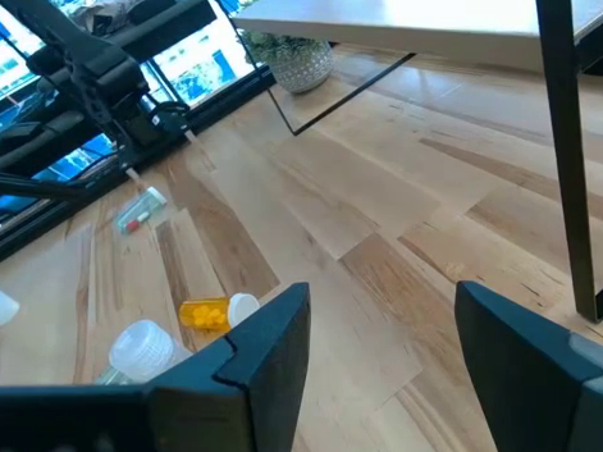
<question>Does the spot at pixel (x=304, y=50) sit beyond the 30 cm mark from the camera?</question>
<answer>Yes.</answer>
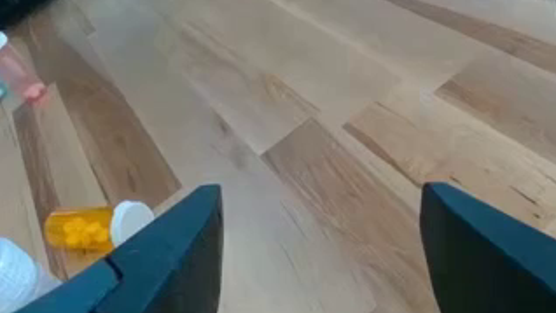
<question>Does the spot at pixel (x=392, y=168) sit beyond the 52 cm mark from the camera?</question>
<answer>No.</answer>
